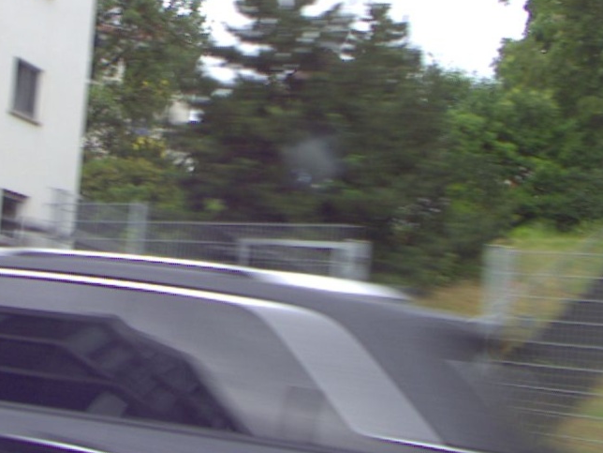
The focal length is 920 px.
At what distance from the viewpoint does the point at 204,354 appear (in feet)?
9.02

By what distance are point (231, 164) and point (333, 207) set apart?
6.70 ft

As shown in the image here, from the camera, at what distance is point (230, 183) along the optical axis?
12.8 metres

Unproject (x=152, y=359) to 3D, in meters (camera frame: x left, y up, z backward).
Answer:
(0.45, -0.38, -2.72)

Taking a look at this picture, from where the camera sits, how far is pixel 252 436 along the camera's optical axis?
2.50m

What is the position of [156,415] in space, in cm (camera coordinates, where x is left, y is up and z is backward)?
(42, -53, -266)

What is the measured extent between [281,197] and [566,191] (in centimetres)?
2574

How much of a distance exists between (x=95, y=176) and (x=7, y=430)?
27.1 m

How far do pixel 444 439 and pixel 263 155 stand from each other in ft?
37.8

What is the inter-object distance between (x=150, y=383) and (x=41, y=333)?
1.39 feet

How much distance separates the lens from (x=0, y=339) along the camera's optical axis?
115 inches

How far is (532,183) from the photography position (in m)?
37.2

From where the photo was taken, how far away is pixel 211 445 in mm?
2591

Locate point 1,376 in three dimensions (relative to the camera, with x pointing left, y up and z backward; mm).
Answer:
(946, -449, -2785)

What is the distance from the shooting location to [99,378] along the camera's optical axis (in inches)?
110

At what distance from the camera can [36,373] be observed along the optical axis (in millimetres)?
2870

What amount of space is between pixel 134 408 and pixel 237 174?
9.77 metres

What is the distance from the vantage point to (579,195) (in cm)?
3638
